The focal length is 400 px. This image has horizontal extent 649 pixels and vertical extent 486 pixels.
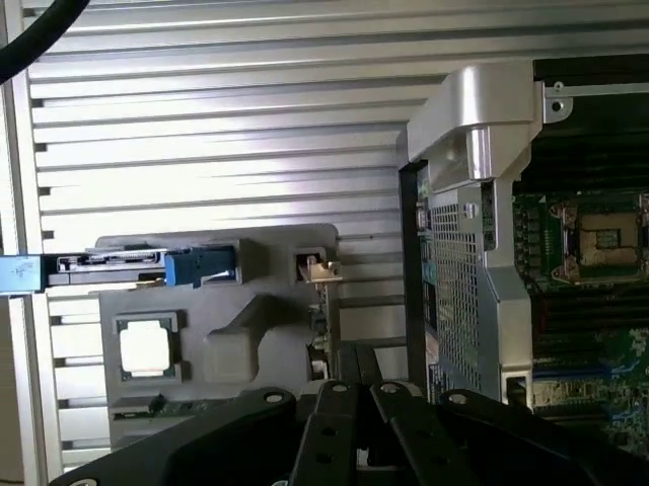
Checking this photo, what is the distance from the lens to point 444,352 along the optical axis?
29.7 cm

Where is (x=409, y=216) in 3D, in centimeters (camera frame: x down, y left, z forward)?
(-2.7, -7.3, 34.4)

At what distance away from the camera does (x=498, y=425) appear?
0.301 ft

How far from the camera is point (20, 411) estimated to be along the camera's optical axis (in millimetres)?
367

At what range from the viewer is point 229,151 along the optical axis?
0.361 m

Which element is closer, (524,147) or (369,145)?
(524,147)

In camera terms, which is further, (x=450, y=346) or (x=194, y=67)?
(x=194, y=67)

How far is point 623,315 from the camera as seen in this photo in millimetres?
354

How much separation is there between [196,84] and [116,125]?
0.082 metres

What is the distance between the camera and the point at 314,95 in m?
0.360

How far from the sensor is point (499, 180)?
212 mm

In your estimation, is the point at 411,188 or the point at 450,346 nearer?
the point at 450,346

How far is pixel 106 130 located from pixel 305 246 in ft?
0.688

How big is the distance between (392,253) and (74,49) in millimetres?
344

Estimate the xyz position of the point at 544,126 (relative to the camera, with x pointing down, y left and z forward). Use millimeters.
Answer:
(-104, -189, 339)

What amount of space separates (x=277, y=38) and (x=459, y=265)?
260mm

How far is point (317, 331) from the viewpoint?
0.303m
